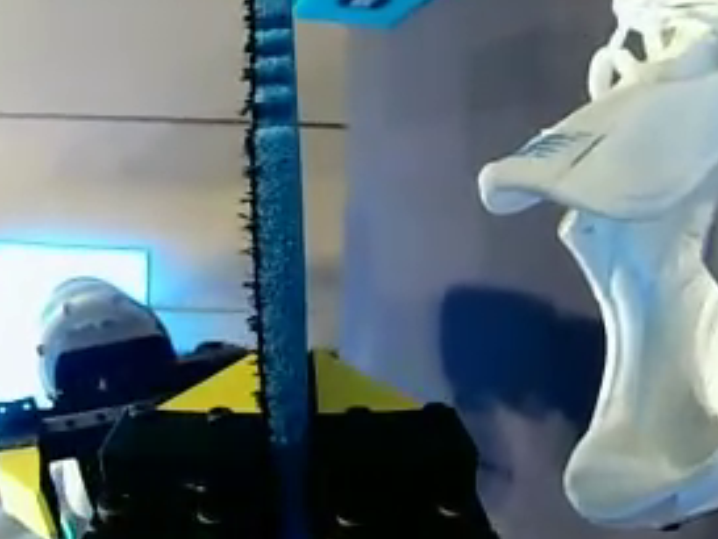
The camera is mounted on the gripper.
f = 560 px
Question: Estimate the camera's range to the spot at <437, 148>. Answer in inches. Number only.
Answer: 22.8

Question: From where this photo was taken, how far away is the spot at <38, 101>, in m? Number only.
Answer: 1.640

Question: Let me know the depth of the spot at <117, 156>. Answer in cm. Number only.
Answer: 180.4

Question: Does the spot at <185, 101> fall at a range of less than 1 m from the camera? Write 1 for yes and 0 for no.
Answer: 0

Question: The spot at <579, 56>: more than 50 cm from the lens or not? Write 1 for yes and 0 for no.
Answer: 0

